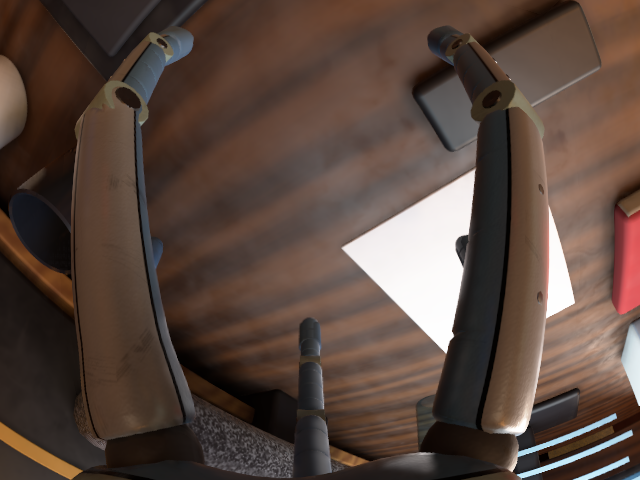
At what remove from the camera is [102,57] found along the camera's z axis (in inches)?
6.45

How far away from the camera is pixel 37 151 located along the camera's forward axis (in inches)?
8.74

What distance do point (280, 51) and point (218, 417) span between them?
27.0 cm

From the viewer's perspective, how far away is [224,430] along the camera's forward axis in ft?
0.76

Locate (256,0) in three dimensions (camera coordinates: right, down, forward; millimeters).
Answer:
(-36, -138, 154)

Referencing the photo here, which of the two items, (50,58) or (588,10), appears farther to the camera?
(50,58)

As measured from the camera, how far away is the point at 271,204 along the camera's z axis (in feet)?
0.80

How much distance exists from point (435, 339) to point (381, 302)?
0.09m

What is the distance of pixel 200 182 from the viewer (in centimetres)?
23.5

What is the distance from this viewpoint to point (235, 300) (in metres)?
0.32

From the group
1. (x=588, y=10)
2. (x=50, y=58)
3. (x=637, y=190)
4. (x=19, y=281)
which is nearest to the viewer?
(x=588, y=10)

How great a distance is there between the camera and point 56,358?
237 millimetres

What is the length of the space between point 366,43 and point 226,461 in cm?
31.1

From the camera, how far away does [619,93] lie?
0.15 m

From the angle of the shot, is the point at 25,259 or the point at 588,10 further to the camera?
the point at 25,259

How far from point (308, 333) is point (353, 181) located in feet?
0.35

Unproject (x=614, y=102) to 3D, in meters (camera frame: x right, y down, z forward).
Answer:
(0.213, -0.100, 0.158)

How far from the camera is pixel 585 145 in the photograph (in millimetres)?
184

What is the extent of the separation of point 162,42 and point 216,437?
257mm

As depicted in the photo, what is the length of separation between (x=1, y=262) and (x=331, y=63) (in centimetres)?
34.7

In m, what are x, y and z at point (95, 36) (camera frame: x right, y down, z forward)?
(-0.143, -0.130, 0.149)

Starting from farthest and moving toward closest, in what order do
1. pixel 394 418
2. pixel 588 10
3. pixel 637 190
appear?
pixel 394 418
pixel 637 190
pixel 588 10

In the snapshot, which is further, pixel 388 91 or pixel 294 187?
pixel 294 187
